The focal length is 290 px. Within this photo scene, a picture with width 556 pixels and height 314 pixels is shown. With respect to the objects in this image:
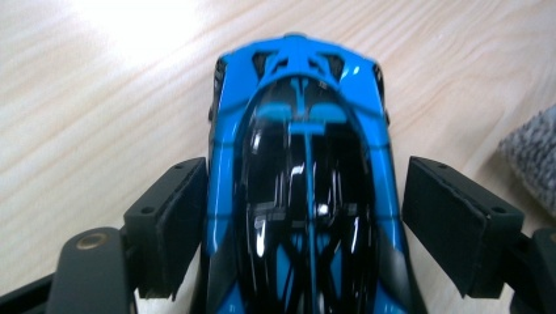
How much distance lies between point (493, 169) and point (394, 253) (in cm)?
8.1

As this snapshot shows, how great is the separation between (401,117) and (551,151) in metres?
0.05

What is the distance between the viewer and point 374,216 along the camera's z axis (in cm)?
7.7

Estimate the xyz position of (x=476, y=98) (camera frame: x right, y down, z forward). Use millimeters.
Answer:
(98, -29, 140)

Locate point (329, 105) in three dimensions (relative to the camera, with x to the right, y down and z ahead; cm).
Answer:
(1.6, -1.6, 9.0)

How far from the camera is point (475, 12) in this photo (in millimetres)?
166

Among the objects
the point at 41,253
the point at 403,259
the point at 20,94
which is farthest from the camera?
the point at 20,94

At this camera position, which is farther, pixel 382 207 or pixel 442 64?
pixel 442 64

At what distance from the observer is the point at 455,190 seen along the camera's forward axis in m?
0.07

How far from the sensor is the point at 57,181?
0.374ft

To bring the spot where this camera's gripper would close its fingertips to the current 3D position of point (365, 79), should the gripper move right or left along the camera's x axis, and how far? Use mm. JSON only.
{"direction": "right", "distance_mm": 20}

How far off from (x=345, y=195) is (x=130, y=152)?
3.65 inches

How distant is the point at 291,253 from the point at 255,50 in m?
0.07

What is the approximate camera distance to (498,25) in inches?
6.40

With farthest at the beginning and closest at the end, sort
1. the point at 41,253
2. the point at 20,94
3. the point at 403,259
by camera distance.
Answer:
the point at 20,94 → the point at 41,253 → the point at 403,259

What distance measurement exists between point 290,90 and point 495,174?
0.327 ft

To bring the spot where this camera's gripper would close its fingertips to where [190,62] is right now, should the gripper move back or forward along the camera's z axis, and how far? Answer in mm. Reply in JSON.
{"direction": "forward", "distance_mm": 29}

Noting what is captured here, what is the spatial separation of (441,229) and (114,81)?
147mm

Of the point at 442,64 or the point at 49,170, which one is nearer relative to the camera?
the point at 49,170

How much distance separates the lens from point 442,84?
14.2cm

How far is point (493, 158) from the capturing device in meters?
0.13

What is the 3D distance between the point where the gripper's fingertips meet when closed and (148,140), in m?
0.07

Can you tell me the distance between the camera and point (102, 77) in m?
0.14

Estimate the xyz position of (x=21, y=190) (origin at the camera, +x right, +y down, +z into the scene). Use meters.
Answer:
(-0.102, 0.013, 0.112)

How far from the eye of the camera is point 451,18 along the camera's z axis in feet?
0.54

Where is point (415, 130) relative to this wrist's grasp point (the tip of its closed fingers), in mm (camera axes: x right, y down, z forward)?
(53, -20, 17)
